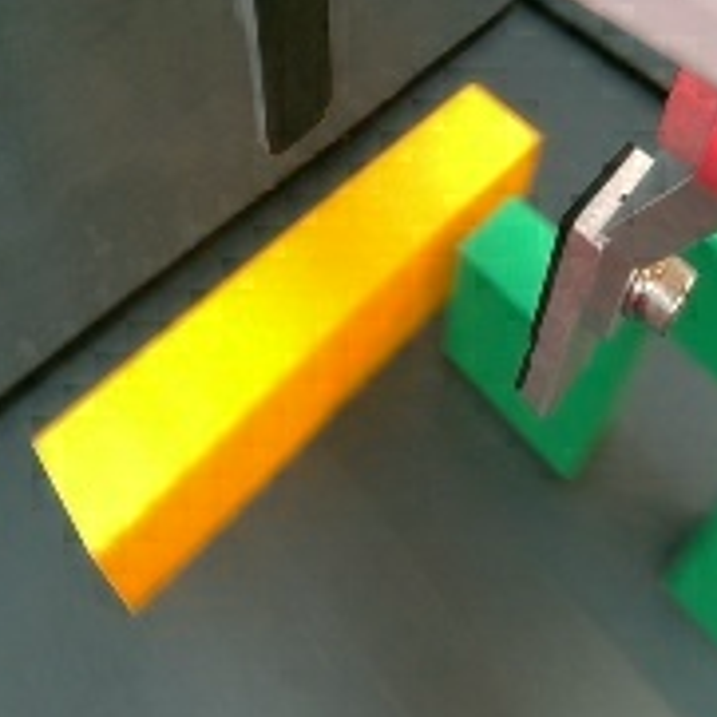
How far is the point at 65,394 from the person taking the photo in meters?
0.237

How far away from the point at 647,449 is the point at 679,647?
0.055 meters

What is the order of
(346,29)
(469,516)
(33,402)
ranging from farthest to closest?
(346,29) > (33,402) > (469,516)

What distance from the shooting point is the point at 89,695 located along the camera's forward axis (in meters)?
0.189

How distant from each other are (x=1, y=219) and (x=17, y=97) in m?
0.034

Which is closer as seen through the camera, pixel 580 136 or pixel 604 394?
pixel 604 394

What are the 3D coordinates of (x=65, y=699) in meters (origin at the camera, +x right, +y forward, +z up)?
(-0.089, 0.188, -0.078)

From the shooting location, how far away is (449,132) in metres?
0.250

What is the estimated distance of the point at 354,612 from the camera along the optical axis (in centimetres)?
20.0

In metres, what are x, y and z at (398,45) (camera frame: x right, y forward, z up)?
(0.019, 0.300, 0.114)

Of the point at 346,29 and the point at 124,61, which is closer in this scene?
the point at 124,61

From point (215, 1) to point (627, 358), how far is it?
195 millimetres

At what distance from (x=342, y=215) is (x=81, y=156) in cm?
10.2

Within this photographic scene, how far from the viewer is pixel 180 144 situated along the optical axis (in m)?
0.255

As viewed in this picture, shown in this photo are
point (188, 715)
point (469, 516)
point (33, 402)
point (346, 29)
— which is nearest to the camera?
point (188, 715)

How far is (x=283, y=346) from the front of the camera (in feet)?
0.662

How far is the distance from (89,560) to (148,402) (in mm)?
50

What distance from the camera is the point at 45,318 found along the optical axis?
23.2 cm

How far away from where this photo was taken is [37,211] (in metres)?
0.230

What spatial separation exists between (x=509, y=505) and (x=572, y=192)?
5.07 inches

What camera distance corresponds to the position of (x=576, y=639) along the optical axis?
0.196 metres

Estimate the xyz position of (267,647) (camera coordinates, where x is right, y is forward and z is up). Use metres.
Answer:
(-0.028, 0.195, -0.068)

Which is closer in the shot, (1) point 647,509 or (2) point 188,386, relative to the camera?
(2) point 188,386
